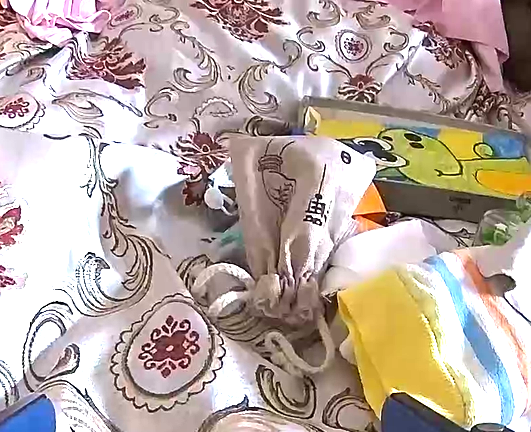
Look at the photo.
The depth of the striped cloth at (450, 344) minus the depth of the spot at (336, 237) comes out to -9 centimeters.
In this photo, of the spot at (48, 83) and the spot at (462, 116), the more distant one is the spot at (462, 116).
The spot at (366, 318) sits 27 centimeters from the camera.
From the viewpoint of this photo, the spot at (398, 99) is 75 centimeters away.
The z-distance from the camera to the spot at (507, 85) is 88 centimeters.
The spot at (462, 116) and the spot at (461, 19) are 25 centimeters apart.
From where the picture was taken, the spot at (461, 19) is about 88 centimeters away.
